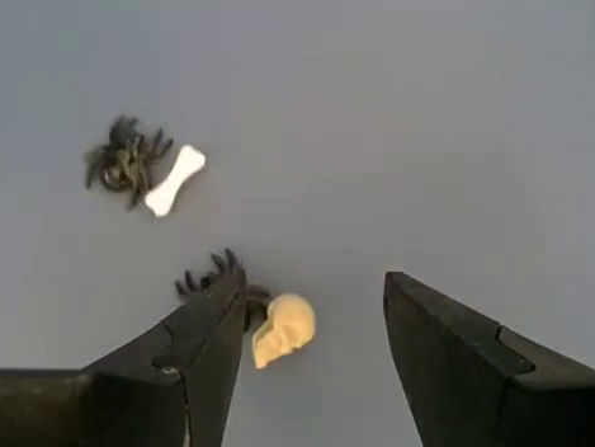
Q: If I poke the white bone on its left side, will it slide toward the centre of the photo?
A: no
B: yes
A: B
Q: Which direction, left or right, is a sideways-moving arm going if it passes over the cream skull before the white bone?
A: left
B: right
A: A
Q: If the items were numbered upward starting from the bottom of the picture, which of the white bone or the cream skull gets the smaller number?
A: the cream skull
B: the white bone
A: A
